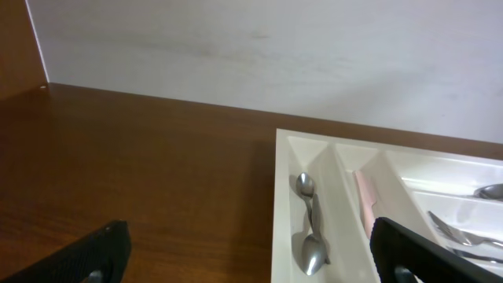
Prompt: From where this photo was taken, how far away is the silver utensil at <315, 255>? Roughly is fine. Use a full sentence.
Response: The silver utensil at <315, 255> appears at a camera distance of 27 cm.

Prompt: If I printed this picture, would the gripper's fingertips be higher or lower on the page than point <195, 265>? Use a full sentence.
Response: In the picture, the gripper's fingertips appear higher than point <195, 265>.

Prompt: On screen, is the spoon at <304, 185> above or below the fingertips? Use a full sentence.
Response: The spoon at <304, 185> appears above the fingertips in the camera image.

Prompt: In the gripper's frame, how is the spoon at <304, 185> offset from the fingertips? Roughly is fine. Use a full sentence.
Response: In the tool frame, the offset from the fingertips to the spoon at <304, 185> is 7 cm right, 14 cm down and 23 cm forward.

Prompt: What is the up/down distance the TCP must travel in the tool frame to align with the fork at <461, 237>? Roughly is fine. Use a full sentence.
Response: Aligning the fingers with the fork at <461, 237>, as seen in the wrist camera, takes a vertical move of 18 cm down.

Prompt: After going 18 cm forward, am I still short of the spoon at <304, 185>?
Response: yes

